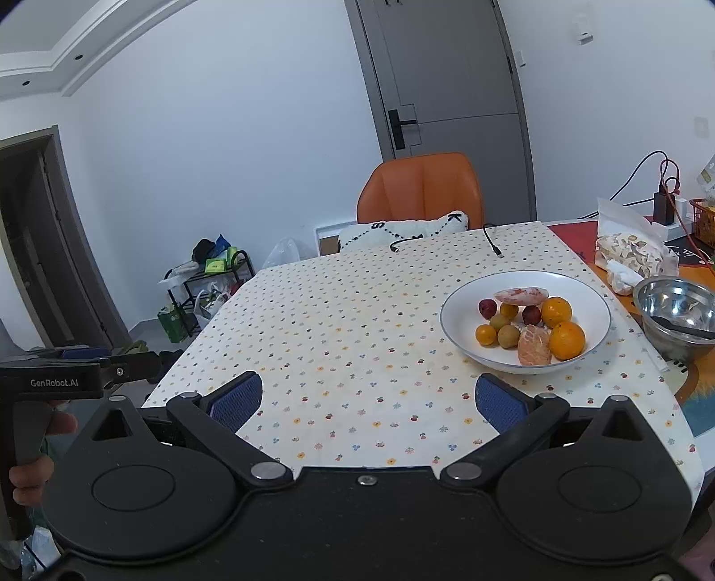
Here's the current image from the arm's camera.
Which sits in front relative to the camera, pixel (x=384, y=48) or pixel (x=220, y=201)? Pixel (x=384, y=48).
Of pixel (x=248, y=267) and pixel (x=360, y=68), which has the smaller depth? Pixel (x=360, y=68).
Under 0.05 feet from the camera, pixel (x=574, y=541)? No.
